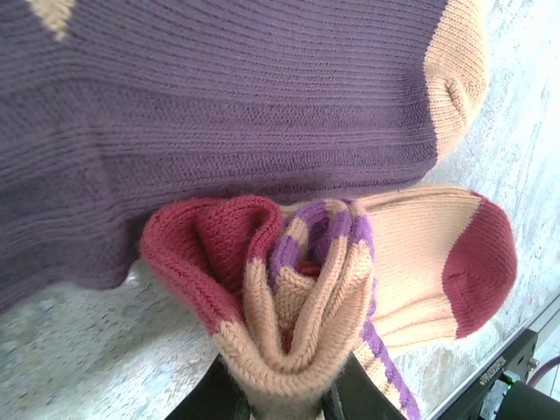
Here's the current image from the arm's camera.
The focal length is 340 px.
Question: Measure the straight-line distance from pixel (434, 327) to pixel (504, 75). Answer in mm.
Answer: 147 millimetres

Question: I'd like to know how much farther the tan sock at (410, 254) is than the purple sock at (246, 105) from where the camera is. Answer in mm.
Answer: 68 millimetres

Question: Q: distance between the tan sock at (410, 254) and the purple sock at (246, 105)? Answer in mm.
Answer: 106 millimetres

Question: Tell which is farther away: pixel (434, 327) or pixel (73, 220).
Answer: pixel (434, 327)

Question: What's the distance to pixel (541, 173) from the camera position? Answer in mm.
Answer: 272 millimetres

Question: Camera-to-pixel (504, 75) range? Answer in mm.
Answer: 193 millimetres

Question: Which is farther away in this picture, pixel (497, 324) or pixel (490, 137)?
Answer: pixel (497, 324)

